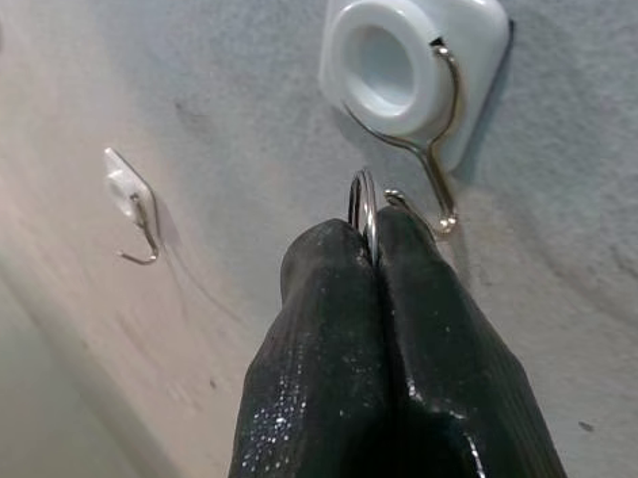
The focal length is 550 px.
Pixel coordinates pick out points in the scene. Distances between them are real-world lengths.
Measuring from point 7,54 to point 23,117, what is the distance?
0.06 m

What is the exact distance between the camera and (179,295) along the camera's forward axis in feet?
1.17

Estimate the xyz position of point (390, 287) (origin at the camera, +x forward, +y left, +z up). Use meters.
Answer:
(0.073, -0.010, -0.006)

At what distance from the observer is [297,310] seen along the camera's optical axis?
0.228 feet

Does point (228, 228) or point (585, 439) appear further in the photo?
point (228, 228)

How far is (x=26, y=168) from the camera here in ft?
1.62

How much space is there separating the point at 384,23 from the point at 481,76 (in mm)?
23

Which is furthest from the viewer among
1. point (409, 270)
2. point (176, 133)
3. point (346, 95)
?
point (176, 133)

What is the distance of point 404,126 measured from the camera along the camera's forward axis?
121 mm

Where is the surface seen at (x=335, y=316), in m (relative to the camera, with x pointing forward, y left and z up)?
(0.067, -0.002, -0.009)

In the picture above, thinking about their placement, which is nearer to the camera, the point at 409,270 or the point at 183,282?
the point at 409,270

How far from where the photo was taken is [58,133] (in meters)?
0.37

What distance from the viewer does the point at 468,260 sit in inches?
5.65

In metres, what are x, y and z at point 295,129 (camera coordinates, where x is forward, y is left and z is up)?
(0.169, 0.007, 0.034)

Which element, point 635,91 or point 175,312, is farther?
point 175,312

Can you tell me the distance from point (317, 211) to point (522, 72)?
0.306 ft

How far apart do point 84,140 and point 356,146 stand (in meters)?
0.24

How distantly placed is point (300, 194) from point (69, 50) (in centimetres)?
17.0

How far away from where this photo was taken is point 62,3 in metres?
0.25

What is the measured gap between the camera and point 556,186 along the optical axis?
0.369 feet

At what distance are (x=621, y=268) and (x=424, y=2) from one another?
69 mm

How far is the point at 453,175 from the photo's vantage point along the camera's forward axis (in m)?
0.13

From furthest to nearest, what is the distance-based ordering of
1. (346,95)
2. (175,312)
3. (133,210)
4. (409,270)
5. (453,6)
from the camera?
(175,312) > (133,210) > (346,95) > (453,6) > (409,270)
